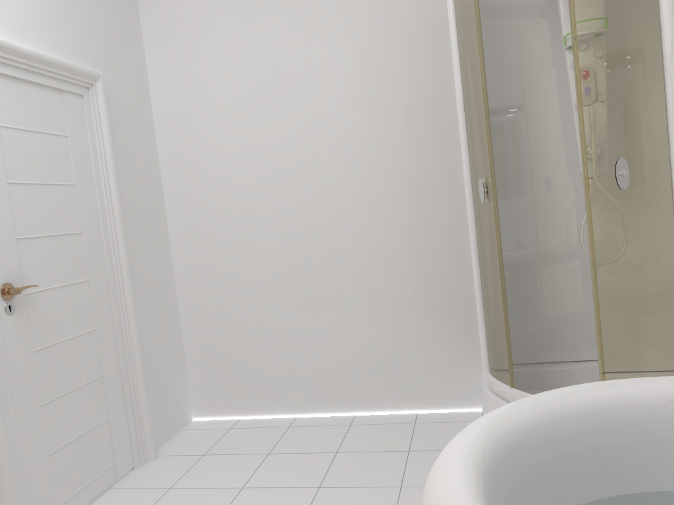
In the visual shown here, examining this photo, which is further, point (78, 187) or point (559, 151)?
point (559, 151)

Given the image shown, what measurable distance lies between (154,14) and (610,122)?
2444mm

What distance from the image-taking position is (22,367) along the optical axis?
215cm

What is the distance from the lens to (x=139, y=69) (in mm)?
3159

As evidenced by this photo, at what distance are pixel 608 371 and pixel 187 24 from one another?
2657mm

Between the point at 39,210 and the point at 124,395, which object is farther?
the point at 124,395

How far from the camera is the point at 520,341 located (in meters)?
2.92

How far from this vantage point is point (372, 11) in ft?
9.66

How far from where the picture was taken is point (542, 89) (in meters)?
2.79

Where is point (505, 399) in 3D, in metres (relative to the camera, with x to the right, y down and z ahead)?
(0.70, 0.61, 2.43)

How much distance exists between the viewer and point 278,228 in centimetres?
316

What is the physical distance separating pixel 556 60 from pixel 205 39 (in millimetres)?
1804

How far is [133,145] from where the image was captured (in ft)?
9.94

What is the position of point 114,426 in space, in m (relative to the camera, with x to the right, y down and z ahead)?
(-1.01, 0.79, 2.64)

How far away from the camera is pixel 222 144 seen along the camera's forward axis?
3.18m

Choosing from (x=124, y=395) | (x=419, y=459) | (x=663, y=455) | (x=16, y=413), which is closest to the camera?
(x=663, y=455)

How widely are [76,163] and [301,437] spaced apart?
1674 mm

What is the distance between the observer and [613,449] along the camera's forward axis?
1.24 m

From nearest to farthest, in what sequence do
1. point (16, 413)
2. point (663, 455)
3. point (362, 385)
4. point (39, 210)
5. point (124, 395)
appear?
1. point (663, 455)
2. point (16, 413)
3. point (39, 210)
4. point (124, 395)
5. point (362, 385)

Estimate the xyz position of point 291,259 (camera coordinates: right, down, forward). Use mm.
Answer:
(-247, 37, 3156)

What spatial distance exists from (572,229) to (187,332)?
2.13m

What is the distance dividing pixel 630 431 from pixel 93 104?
2.50 m

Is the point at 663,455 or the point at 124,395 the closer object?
the point at 663,455
